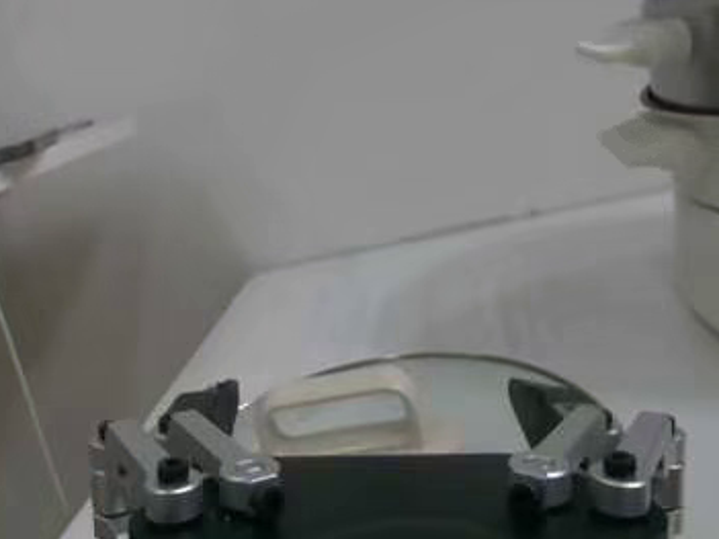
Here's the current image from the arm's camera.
the point at x=478, y=177 vs the cover at x=375, y=388, which is further away
A) the cover at x=375, y=388 B) the point at x=478, y=177

B

Which is the more distant of the point at x=550, y=97 and the point at x=693, y=138?
A) the point at x=550, y=97 B) the point at x=693, y=138

A

I want to know how far the point at x=164, y=361 is from the camera.
A) 551 millimeters B) 2037 millimeters C) 1318 millimeters D) 852 millimeters

D

Give the 3D distance separating the point at x=478, y=177 and the cover at x=375, y=388.
A) 431 millimeters B) 211 millimeters

A

ok so the point at x=629, y=314 and the point at x=224, y=189, which one is further away from the camera in this shot
A) the point at x=224, y=189 B) the point at x=629, y=314

A

